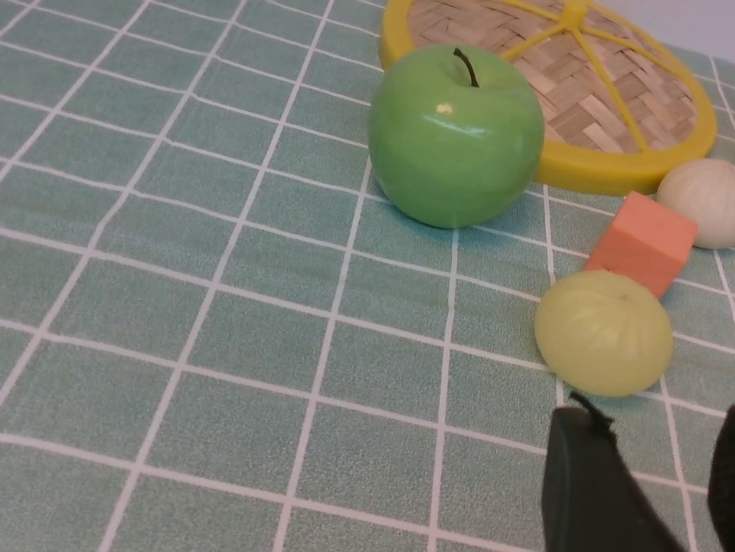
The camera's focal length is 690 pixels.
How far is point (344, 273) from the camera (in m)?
0.295
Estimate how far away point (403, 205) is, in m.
0.314
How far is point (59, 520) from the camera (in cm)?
20.1
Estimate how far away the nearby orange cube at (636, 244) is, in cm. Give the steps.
Physical span ≈ 3.6 cm
Edges: (607, 229), (682, 268)
Apparent span = √((682 - 607)² + (268 - 229)²) = 85 px
Distance = focal length · physical span / apparent span = 690 · 3.6 / 85 = 29.2 cm
